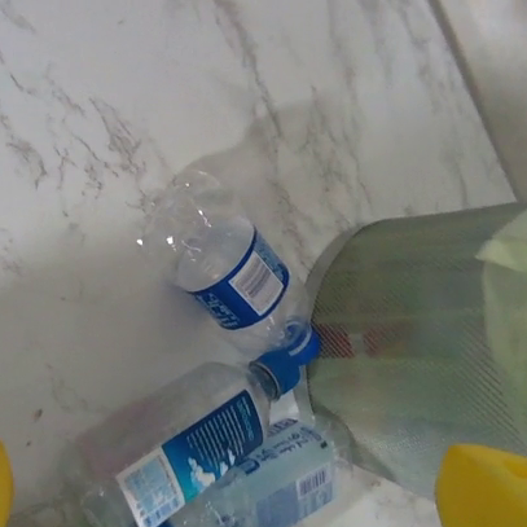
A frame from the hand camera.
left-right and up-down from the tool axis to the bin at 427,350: Right: 12.0 centimetres, down: 9.7 centimetres
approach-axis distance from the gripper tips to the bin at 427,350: 18.4 centimetres
